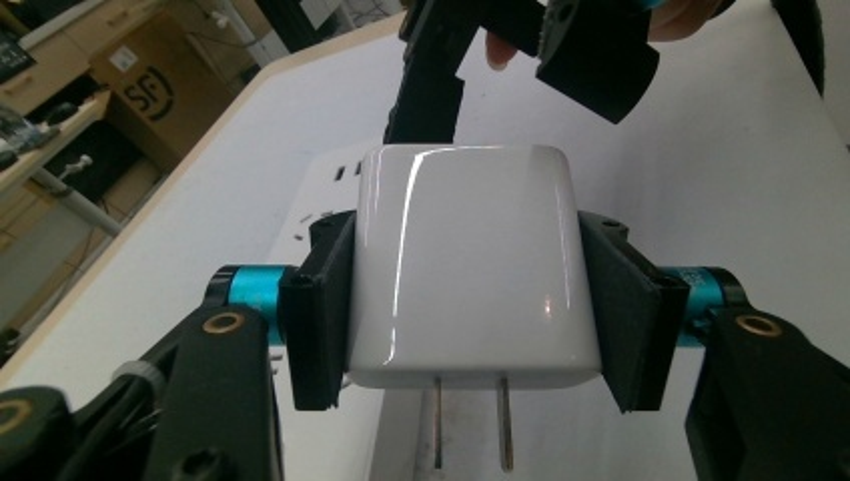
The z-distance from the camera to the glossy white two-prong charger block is 3.5 inches.
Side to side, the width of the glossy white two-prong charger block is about 1.9 inches.
